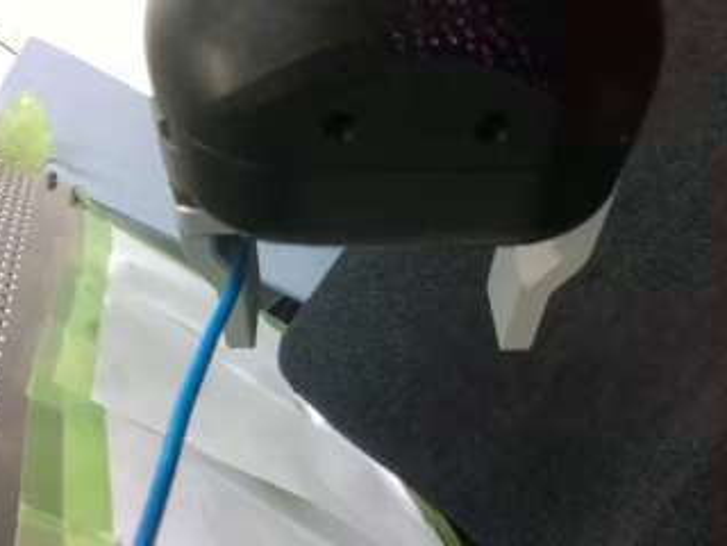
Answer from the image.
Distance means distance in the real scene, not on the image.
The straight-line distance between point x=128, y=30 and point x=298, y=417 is 772 millimetres.
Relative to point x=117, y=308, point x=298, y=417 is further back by 143 millimetres.
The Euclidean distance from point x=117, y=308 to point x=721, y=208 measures 570 millimetres.
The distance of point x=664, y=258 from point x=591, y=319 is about 89 millimetres.
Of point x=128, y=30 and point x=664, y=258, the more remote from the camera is point x=128, y=30.
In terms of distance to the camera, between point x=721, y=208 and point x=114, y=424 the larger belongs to point x=721, y=208.
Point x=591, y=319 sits 706 millimetres from the camera.
